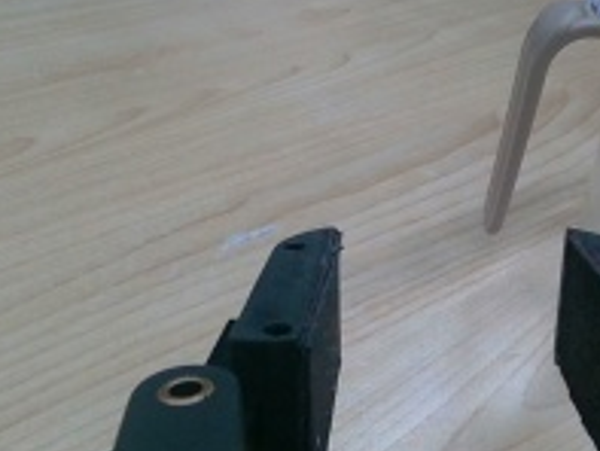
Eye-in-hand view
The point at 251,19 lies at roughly 414 millimeters from the camera.
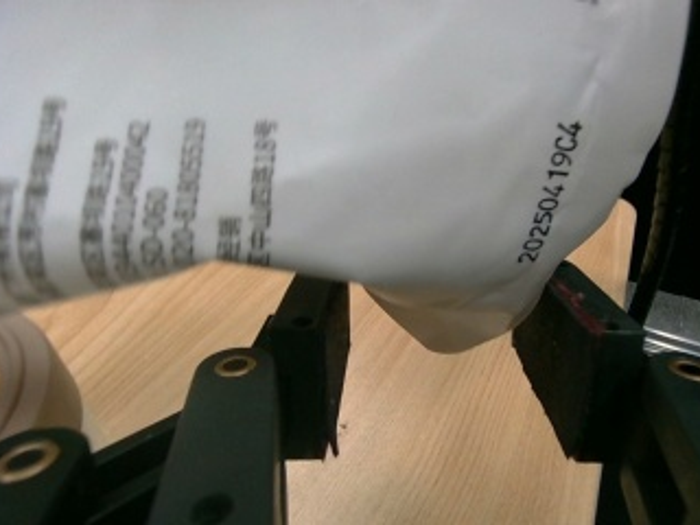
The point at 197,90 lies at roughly 76 millimeters from the camera.
